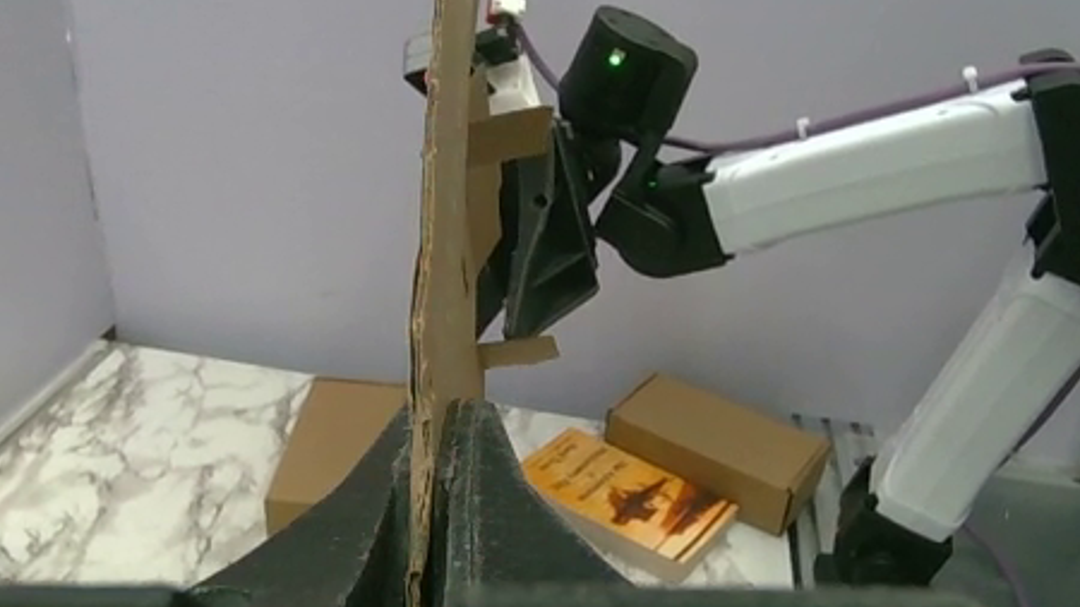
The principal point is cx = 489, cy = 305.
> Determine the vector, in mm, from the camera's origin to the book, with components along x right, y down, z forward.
[127, 175, 804]
